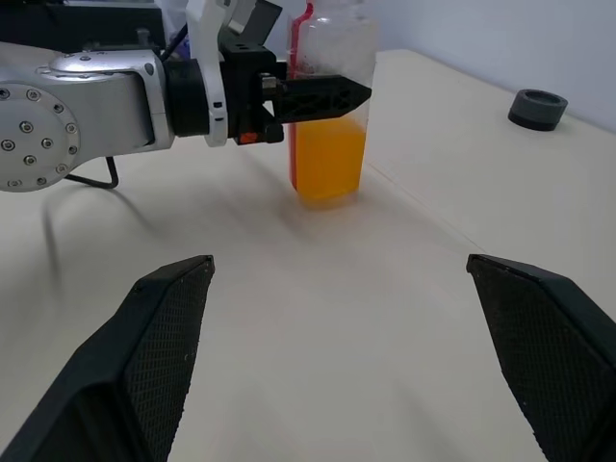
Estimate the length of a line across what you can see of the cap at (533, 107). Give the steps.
Actual size ~ 6.2 cm
Opposite edges: (514, 100), (559, 118)
Size in the image = sqrt((559 - 514)**2 + (118 - 100)**2) = 48 px
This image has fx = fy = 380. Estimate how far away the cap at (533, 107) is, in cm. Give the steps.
Distance = focal length * actual size / size in the image = 380 * 6.2 / 48 = 49.1 cm
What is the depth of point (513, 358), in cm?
8.1
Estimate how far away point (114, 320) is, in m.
0.066
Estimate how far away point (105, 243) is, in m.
0.279
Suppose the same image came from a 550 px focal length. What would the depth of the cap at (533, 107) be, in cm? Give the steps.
Distance = focal length * actual size / size in the image = 550 * 6.2 / 48 = 71.0 cm
